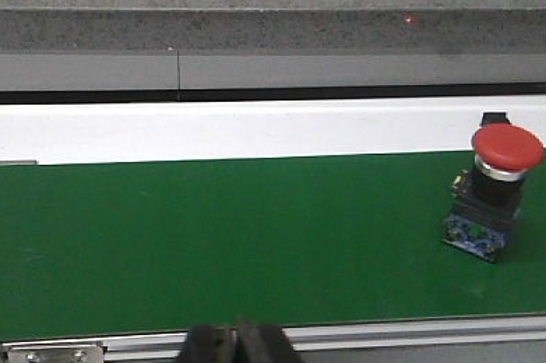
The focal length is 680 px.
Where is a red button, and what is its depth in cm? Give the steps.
Pixel: (504, 145)
Edge pixels: (474, 147), (542, 147)
Span in pixels = 542 - 474 = 68 px
Real span ≈ 3.7 cm
Distance = focal length · real span / span in pixels = 680 · 3.7 / 68 = 37.0 cm
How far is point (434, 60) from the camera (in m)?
0.653
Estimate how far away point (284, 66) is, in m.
0.646
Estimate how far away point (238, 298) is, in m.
0.388
